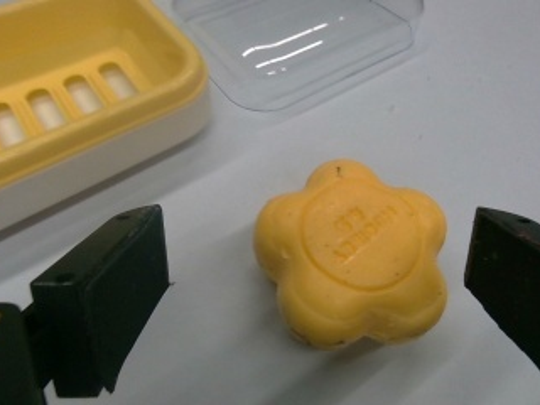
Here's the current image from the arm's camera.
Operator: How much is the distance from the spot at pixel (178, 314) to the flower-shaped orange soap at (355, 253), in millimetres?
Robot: 68 mm
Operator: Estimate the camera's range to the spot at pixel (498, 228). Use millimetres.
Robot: 80 mm
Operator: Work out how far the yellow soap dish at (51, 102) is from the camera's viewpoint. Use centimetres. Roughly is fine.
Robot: 18 cm
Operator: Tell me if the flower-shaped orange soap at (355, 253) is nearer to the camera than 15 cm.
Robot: yes
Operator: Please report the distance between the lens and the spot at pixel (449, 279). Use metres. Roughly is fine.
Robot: 0.14 m
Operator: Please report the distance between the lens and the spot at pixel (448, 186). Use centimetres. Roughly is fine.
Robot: 16 cm
